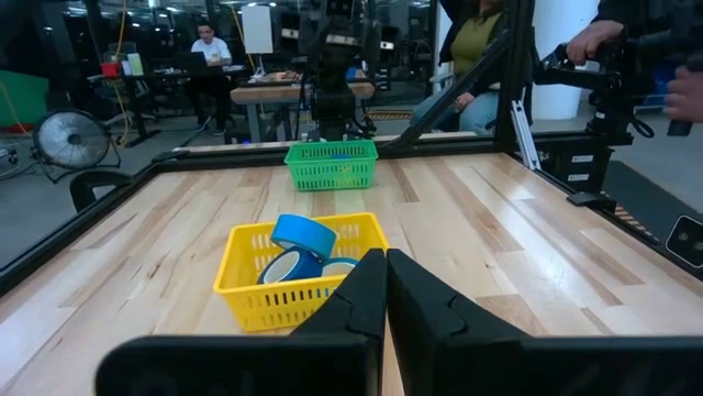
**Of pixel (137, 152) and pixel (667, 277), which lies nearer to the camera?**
Of pixel (137, 152) and pixel (667, 277), the lower depth value goes to pixel (667, 277).

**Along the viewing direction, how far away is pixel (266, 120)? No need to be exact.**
In this image, the depth of pixel (266, 120) is roughly 2.1 meters.

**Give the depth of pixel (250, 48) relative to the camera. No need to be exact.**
The estimated depth of pixel (250, 48) from the camera is 2.1 meters.

